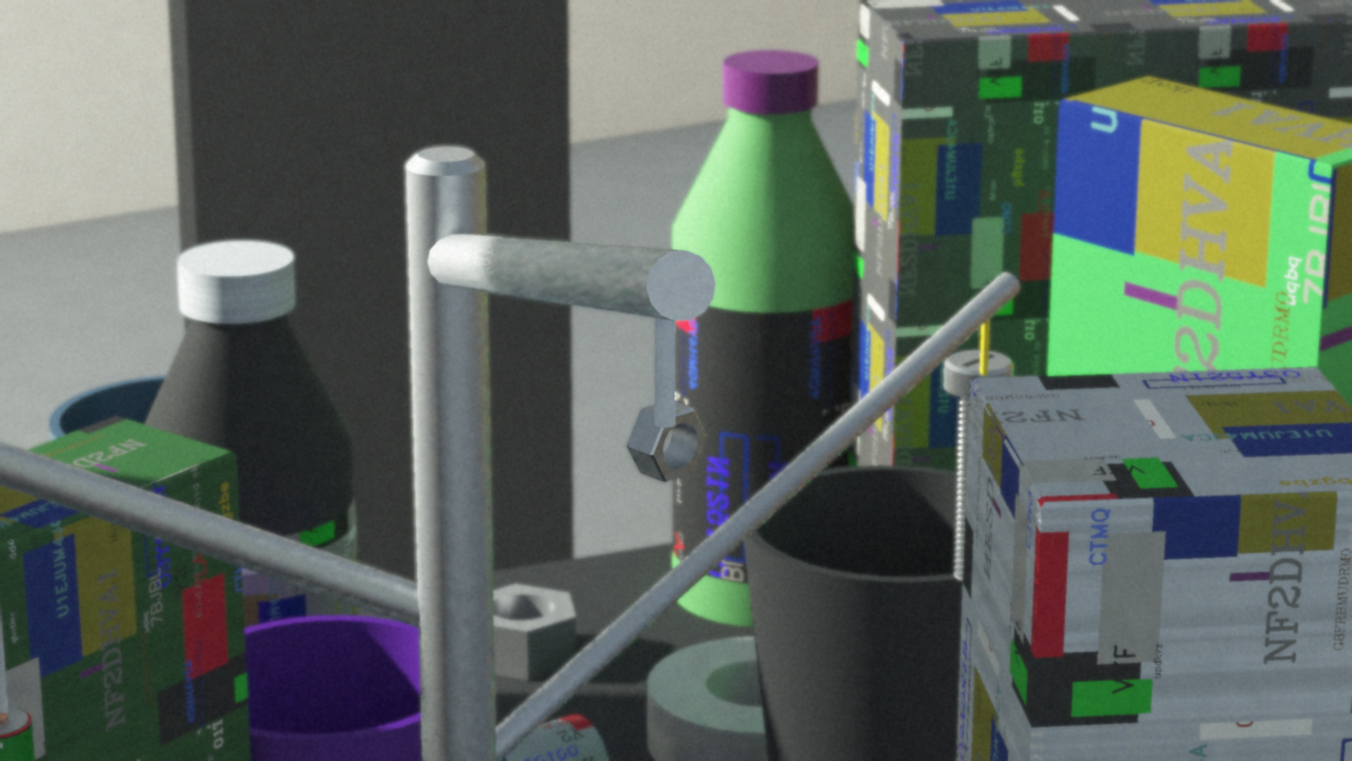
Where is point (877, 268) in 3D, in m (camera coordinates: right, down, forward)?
(0.061, -0.034, 0.984)

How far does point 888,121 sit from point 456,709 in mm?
392

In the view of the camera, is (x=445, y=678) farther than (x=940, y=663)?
No

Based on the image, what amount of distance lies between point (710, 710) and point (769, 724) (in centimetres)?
9.1

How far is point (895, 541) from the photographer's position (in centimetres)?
88.5

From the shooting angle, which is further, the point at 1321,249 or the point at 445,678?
the point at 1321,249

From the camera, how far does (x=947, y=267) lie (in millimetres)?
963

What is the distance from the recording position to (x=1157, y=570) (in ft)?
1.937

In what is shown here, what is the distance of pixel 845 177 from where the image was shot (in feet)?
14.542

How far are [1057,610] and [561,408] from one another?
1.839 metres

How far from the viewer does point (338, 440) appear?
864mm

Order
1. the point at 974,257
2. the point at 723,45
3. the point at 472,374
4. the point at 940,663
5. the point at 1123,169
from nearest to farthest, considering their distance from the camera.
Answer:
the point at 472,374 → the point at 940,663 → the point at 1123,169 → the point at 974,257 → the point at 723,45

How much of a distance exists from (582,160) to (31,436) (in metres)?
1.215

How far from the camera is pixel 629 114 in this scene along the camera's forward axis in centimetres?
462.6

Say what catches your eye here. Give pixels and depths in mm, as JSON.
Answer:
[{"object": "nut", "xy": [532, 632], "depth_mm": 1002}]

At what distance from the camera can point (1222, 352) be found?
88.0cm

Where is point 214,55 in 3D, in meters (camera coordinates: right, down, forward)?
(-0.316, -0.223, 2.231)

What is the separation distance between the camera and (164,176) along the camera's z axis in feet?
14.046
